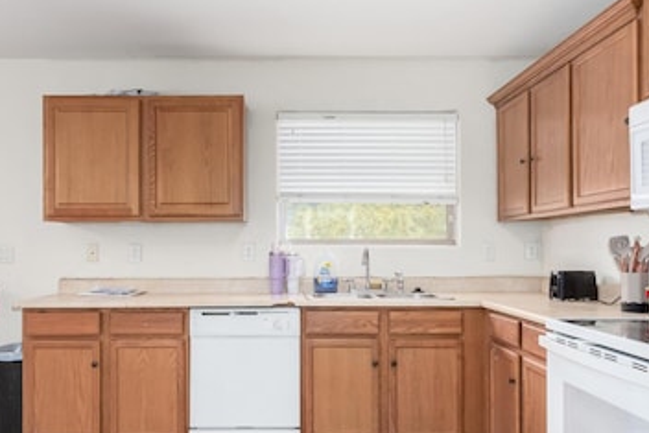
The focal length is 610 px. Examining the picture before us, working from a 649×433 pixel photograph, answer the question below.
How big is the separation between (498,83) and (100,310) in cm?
286

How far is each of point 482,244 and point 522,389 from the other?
4.50 feet

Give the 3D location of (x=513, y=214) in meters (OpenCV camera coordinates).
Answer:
(1.13, -0.01, 3.73)

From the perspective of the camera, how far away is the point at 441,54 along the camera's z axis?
3.96 m

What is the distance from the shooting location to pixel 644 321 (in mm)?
2288

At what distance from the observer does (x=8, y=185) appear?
12.6 ft

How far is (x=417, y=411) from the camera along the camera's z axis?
10.7ft

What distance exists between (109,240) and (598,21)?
9.76 ft

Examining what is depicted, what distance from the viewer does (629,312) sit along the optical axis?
271cm

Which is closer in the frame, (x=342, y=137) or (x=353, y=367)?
(x=353, y=367)

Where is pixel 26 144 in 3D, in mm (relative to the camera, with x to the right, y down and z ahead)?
(-1952, -469, 3868)

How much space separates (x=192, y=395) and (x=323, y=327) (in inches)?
31.5

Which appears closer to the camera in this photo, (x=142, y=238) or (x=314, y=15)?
(x=314, y=15)

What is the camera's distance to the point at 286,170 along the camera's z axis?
3981 mm

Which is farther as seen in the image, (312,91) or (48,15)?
(312,91)

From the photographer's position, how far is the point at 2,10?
3.11 m

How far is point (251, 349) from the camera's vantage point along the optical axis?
10.6 feet

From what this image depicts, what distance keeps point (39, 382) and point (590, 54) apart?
10.4 ft

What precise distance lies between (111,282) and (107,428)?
1003 millimetres

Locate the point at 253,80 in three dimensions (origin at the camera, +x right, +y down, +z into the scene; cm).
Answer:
(-47, -89, 397)

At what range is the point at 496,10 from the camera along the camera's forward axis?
129 inches
